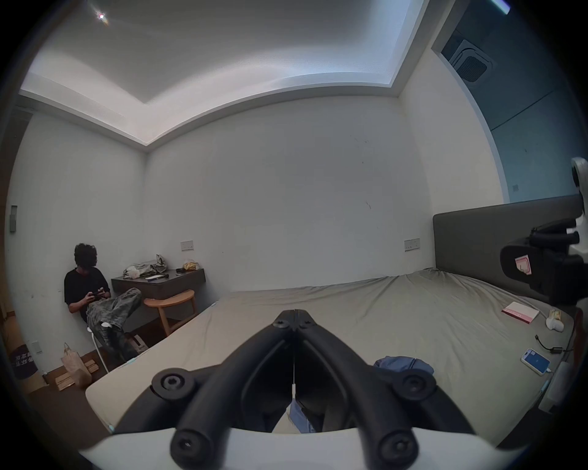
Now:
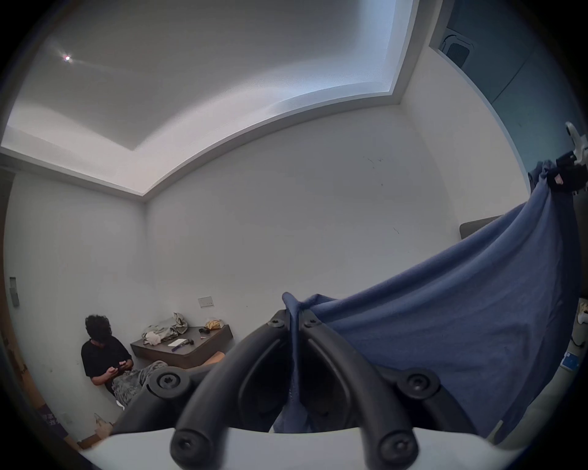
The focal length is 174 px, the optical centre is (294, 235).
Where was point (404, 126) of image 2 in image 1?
[397, 117]
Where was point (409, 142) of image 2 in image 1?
[397, 131]
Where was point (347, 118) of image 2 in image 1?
[343, 101]
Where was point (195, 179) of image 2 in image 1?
[197, 135]
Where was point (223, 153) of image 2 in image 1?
[226, 115]
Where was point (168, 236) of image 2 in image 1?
[164, 184]
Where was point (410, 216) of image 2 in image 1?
[384, 195]
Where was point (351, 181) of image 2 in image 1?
[334, 154]
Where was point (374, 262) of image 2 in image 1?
[342, 228]
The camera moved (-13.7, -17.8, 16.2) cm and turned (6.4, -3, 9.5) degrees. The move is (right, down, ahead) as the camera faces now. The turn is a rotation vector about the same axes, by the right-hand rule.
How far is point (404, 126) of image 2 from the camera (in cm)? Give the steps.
Same point in image 1: (397, 117)
Lens distortion: too large to triangulate
Depth by eye ≈ 125.0 cm
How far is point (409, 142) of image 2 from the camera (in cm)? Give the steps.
Same point in image 1: (397, 131)
Lens distortion: too large to triangulate
Depth by eye ≈ 123.8 cm
